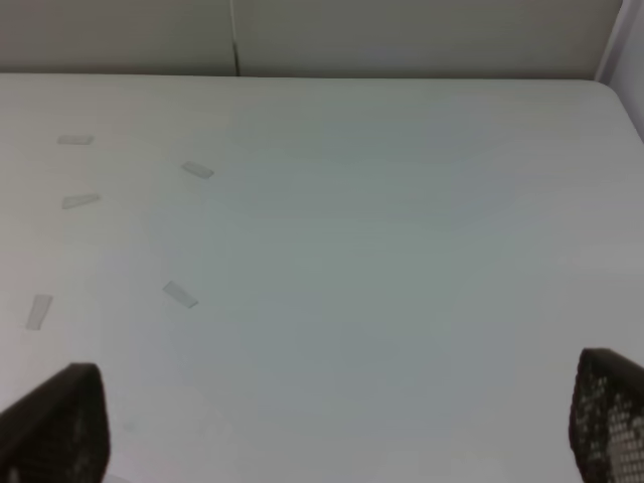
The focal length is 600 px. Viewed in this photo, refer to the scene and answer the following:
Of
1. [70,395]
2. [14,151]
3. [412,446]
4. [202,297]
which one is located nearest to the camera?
[70,395]

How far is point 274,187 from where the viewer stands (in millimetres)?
559

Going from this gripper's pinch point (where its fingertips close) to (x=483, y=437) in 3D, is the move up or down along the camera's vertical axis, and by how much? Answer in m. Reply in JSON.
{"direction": "down", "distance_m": 0.092}

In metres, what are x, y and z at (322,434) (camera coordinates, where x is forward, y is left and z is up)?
(0.392, -0.001, -0.121)

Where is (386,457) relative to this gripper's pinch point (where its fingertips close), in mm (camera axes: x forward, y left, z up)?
(262, -37, -102)

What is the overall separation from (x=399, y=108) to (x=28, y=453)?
23.85 inches

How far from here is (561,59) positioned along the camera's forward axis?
0.737 m

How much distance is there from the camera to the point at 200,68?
754mm

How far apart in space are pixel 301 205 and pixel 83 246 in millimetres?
187

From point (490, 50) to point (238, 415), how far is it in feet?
1.770

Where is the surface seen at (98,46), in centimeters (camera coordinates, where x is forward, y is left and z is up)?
(73.2, 26.5, 23.8)

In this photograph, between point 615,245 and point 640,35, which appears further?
point 640,35

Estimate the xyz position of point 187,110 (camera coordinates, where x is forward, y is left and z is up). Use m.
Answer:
(0.648, 0.141, 0.144)

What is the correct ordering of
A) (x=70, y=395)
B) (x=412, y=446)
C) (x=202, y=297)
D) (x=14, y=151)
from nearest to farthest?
(x=70, y=395) < (x=412, y=446) < (x=202, y=297) < (x=14, y=151)

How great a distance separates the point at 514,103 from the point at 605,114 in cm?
9.2

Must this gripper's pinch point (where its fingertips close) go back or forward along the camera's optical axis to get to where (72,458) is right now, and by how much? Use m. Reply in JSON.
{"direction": "back", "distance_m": 0.021}

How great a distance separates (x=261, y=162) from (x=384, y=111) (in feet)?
0.505

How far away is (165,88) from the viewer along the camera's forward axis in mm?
677

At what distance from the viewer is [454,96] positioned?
0.668 meters

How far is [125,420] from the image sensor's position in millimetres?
399

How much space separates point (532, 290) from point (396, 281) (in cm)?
10.5

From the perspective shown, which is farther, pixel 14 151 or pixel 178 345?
pixel 14 151

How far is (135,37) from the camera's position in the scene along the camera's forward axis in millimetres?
724

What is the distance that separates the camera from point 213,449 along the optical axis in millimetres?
386

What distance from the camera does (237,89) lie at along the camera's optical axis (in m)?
0.675

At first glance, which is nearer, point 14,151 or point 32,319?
point 32,319

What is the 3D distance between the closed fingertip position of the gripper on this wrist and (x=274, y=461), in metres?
0.282
